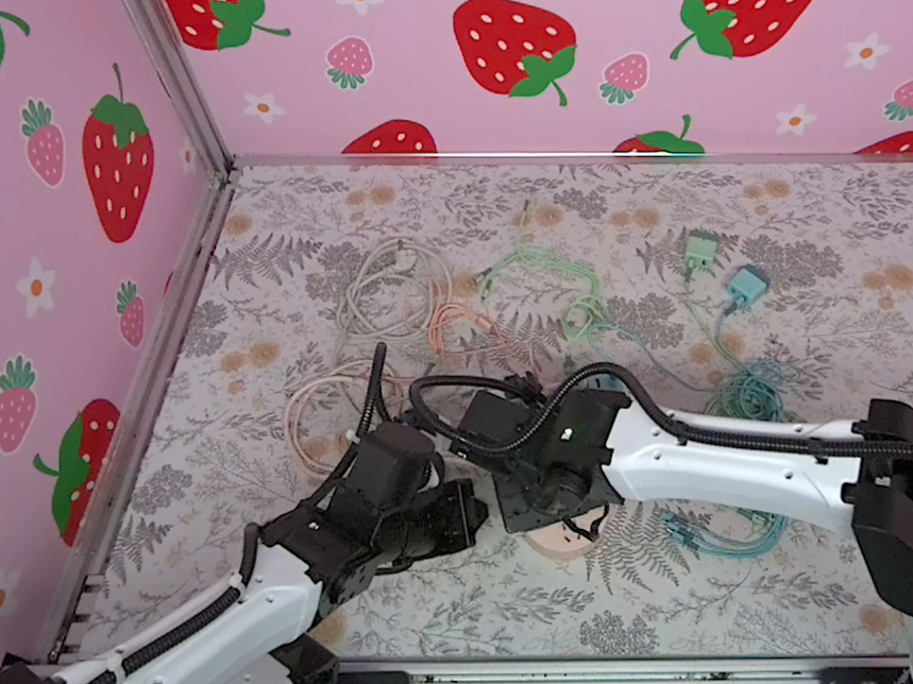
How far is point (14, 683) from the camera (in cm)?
44.2
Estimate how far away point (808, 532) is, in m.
0.874
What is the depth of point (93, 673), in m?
0.461
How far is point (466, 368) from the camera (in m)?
1.009
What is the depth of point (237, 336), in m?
1.041
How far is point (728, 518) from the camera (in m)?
0.882
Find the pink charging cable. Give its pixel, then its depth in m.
(436, 329), 1.018 m
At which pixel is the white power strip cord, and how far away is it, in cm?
(395, 287), 109.2 cm
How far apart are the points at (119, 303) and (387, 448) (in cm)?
53.9
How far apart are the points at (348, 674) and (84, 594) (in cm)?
32.0
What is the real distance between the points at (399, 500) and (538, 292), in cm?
44.4
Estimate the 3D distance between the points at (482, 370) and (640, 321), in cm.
22.3
